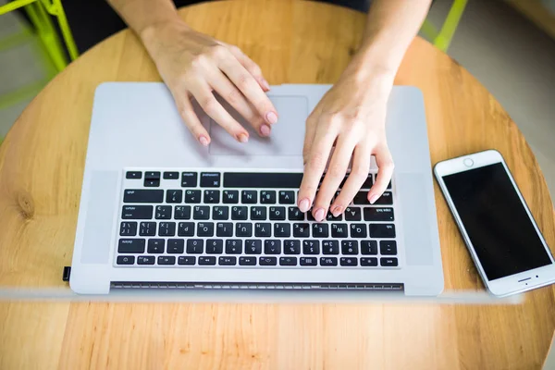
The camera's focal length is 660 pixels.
Query: Does the black phone screen measure wider than 10 centimetres across?
Result: no
Query: Check the length of the laptop keyboard.
Result: 27.7 centimetres
Query: Let me know the length of the laptop.
Result: 35.9 centimetres
Query: How long is the black phone screen please?
Result: 11.8 centimetres
Query: Need depth of the laptop from the camera.
Result: 66.8 centimetres
